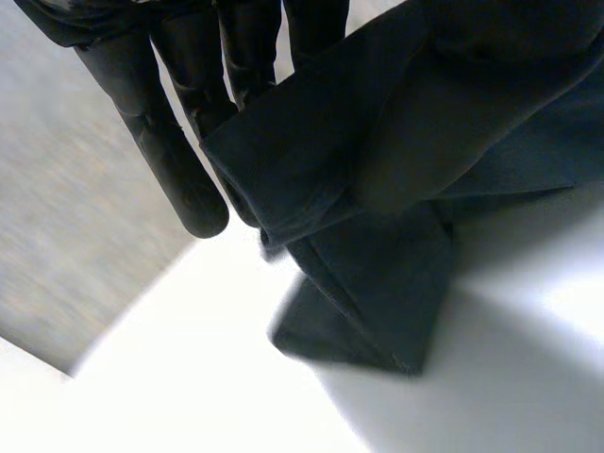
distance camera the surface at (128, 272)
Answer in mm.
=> 620mm.
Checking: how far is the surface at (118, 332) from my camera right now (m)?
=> 0.566m.
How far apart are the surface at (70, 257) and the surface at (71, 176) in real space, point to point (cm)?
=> 12.8cm.
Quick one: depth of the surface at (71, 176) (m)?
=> 0.562m.
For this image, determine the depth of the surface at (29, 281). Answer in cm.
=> 57.3cm.
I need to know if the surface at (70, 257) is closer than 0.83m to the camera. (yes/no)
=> Yes.
